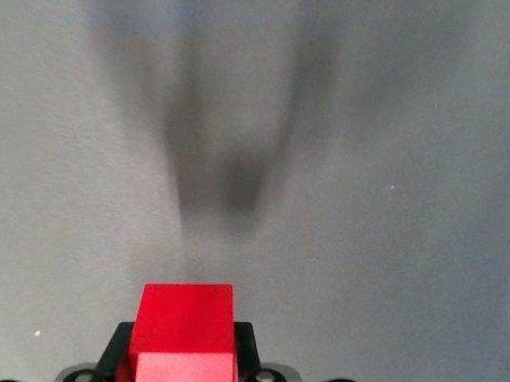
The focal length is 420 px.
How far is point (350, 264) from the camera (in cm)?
21.3
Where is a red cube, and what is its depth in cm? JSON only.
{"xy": [182, 348], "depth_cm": 13.1}
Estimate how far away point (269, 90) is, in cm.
16.4
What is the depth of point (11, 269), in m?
0.216
